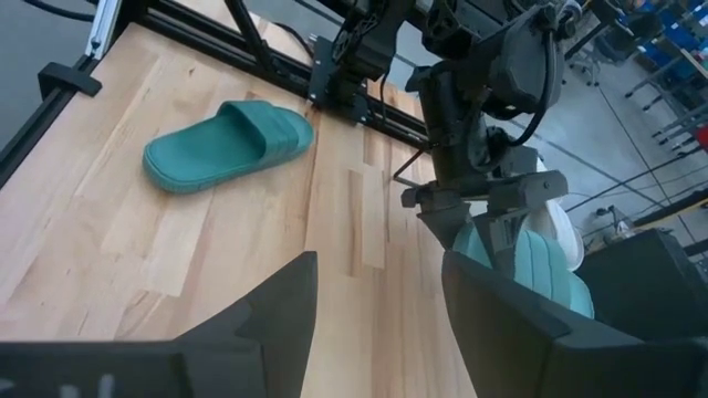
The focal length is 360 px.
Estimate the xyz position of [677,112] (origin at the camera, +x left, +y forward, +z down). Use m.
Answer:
(-4.377, 4.756, -1.194)

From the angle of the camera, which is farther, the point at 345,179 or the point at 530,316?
the point at 345,179

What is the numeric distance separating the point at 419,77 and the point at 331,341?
1.095ft

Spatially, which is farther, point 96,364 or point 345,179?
point 345,179

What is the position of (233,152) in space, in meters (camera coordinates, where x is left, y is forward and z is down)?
(0.164, 0.500, -0.069)

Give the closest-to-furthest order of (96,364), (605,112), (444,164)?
(96,364), (444,164), (605,112)

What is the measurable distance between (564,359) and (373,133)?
69.7 centimetres

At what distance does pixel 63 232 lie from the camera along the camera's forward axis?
0.374 m

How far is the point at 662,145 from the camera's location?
4817 mm

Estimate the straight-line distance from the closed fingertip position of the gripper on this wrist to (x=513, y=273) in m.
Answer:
0.258

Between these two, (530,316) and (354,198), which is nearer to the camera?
(530,316)

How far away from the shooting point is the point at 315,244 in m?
0.525

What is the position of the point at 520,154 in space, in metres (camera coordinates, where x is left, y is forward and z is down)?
(-0.172, 0.362, -0.048)

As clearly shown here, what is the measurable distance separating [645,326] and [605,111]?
163.63 inches

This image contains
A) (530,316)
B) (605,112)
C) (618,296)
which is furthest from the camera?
(605,112)

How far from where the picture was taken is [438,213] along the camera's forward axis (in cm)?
38.4

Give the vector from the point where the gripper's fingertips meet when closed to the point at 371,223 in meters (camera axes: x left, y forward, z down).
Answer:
(-0.022, 0.492, 0.020)

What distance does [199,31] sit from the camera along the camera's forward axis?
61.8cm

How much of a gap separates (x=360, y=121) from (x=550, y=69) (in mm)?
454

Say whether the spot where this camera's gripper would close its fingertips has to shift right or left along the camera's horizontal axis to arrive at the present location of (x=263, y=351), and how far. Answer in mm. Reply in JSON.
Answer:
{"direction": "left", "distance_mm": 24}

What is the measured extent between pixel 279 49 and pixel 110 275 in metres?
0.523

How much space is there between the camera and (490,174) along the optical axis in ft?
1.117

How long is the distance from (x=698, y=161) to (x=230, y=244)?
5.721m

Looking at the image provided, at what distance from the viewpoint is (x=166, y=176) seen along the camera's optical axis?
428 mm

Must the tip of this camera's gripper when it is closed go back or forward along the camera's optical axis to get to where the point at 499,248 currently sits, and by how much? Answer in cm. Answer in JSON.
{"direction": "forward", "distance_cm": 20.9}

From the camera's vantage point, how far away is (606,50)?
4806mm

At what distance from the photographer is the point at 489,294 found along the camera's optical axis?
3.05 inches
